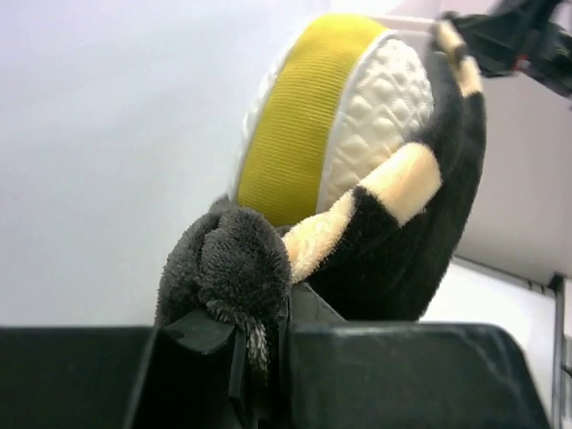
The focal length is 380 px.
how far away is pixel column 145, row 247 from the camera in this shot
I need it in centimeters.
Pixel column 145, row 247 sits about 70.2 centimeters away.
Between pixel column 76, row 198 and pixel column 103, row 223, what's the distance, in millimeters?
Estimated: 66 millimeters.
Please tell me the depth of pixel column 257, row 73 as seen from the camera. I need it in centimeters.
I'd estimate 83.3 centimeters.
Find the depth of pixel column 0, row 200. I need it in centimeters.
Estimated at 46.1 centimeters.
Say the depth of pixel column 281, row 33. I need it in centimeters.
Its depth is about 85.8 centimeters.
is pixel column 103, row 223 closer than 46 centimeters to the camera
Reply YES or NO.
NO
